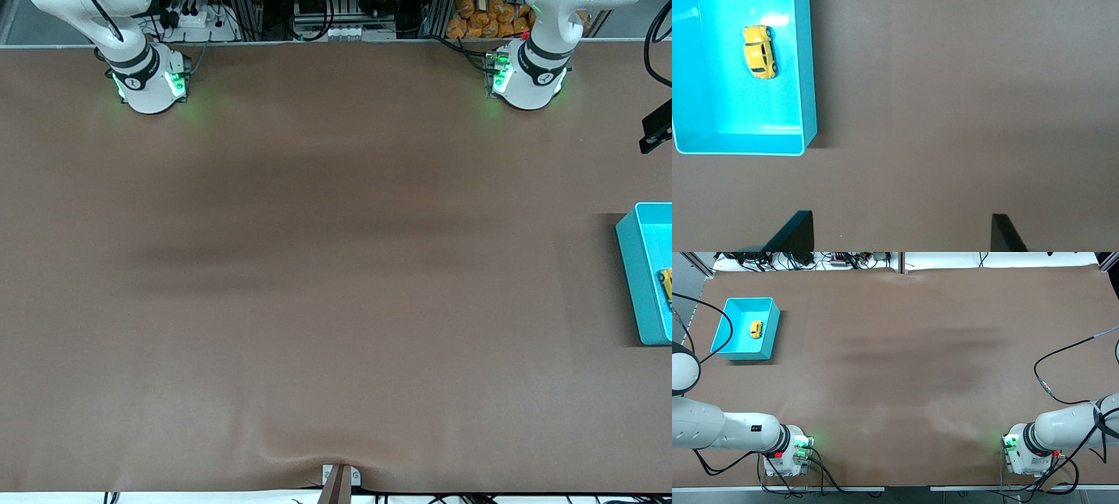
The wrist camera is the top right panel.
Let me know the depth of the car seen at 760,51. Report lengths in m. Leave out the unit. 0.579
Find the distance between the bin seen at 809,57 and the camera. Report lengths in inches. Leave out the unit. 23.4
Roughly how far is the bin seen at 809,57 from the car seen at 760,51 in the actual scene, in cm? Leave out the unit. 9.2
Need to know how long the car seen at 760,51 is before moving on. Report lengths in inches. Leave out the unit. 4.0
